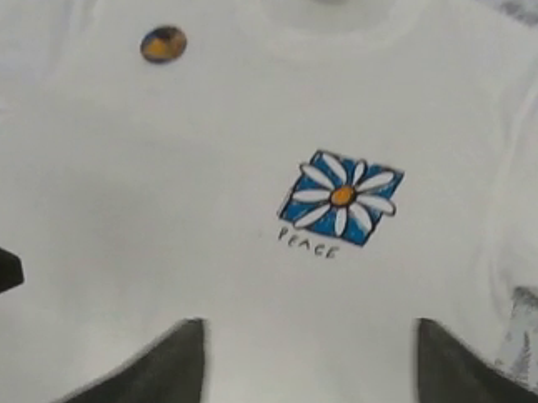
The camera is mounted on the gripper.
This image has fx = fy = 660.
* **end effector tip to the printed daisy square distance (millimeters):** 356
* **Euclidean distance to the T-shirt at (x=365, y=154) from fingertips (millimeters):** 379
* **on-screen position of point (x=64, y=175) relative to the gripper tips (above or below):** above
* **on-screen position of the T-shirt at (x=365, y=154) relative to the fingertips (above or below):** above
